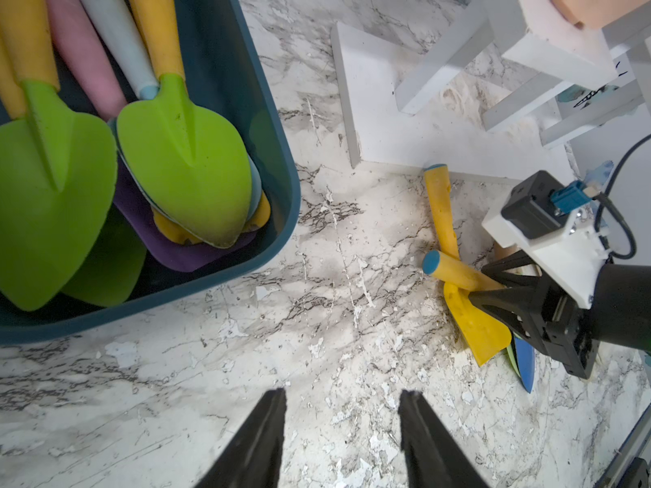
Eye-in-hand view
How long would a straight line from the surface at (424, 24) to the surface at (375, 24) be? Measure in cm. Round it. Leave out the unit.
11
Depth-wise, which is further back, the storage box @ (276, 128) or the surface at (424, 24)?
surface at (424, 24)
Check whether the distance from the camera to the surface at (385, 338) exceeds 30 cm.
no
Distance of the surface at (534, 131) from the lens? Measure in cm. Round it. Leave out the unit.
45
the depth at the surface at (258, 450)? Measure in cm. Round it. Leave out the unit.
7
